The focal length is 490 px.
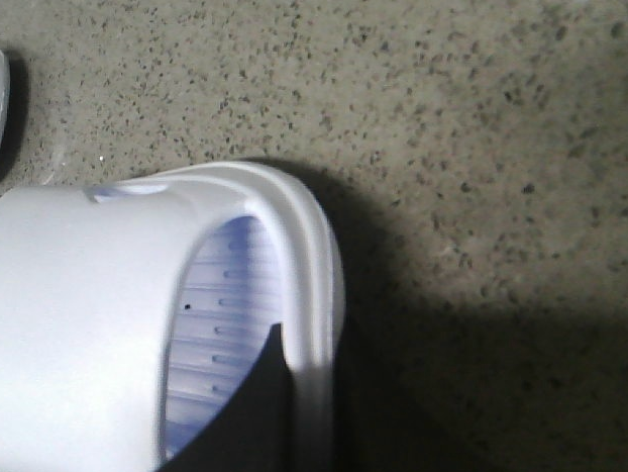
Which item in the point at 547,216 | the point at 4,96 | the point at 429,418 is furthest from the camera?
the point at 4,96

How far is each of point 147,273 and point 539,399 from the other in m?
0.092

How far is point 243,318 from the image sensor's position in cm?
14.6

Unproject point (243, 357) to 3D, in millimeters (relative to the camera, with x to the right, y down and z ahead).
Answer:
(-20, 35, 145)

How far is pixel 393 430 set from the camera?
7.1 centimetres

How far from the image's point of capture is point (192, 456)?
67 mm

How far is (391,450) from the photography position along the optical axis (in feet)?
0.217

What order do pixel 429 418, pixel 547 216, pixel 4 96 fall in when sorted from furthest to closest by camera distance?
pixel 4 96 > pixel 547 216 > pixel 429 418

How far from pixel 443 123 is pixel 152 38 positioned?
13.9 cm

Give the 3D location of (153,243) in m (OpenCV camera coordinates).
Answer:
(-0.040, 0.002, 0.123)

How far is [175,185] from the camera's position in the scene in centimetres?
13.6

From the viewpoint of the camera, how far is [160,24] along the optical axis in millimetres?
202

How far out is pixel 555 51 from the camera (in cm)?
10.9

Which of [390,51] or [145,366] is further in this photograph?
[390,51]

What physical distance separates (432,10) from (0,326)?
14.0 centimetres

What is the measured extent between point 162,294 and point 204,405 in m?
0.049

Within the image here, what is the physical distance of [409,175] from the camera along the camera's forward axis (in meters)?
0.129

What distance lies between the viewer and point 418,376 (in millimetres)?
123

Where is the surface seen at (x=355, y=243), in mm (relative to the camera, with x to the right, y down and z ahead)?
(12, 2, 137)

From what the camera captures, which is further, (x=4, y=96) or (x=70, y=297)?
(x=4, y=96)

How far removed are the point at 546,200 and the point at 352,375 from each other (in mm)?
58
